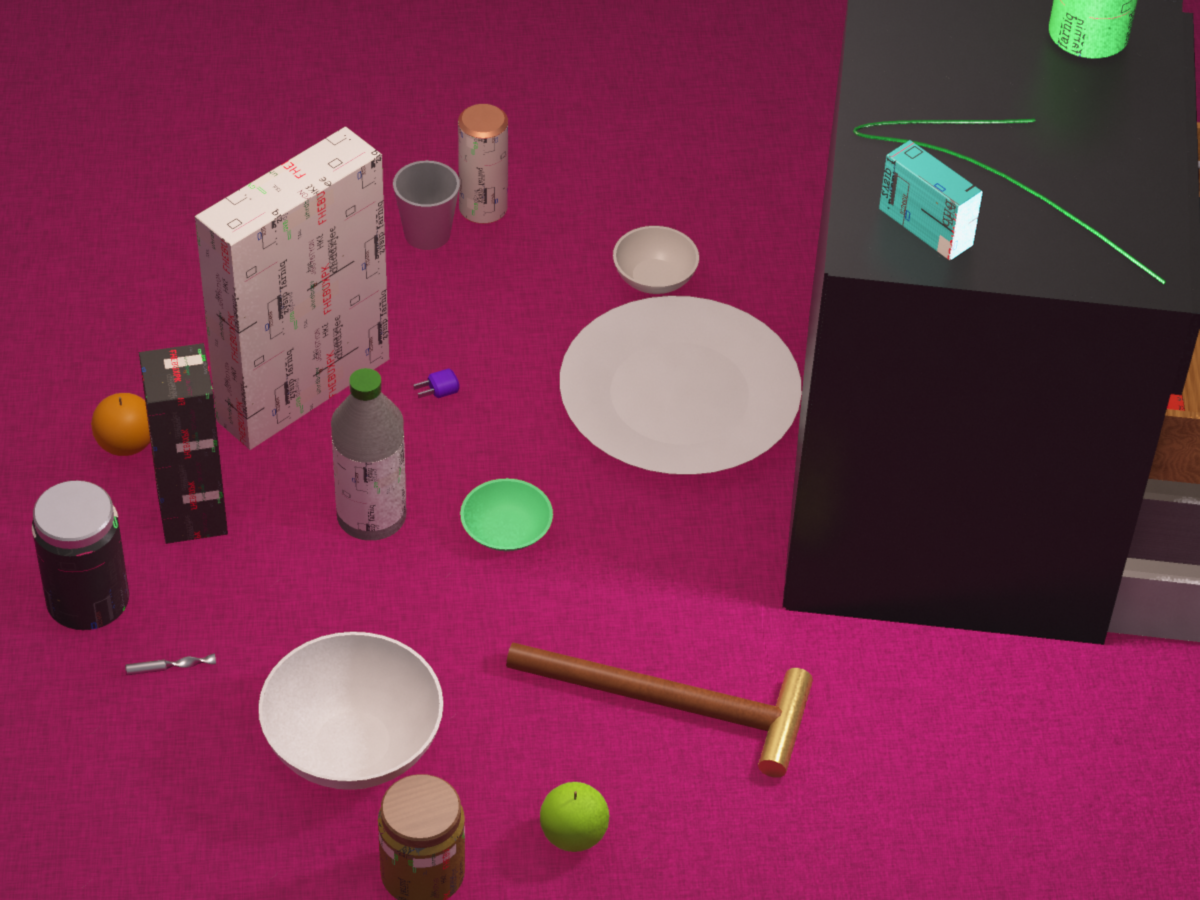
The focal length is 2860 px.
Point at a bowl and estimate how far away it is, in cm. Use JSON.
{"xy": [506, 514], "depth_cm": 284.3}
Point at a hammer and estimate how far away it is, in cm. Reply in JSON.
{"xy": [684, 697], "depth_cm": 267.7}
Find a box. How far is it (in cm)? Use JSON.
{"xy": [184, 442], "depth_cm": 270.6}
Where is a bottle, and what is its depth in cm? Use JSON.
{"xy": [369, 460], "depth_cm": 273.1}
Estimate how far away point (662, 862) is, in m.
2.583
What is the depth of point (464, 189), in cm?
308.8
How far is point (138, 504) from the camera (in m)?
2.843
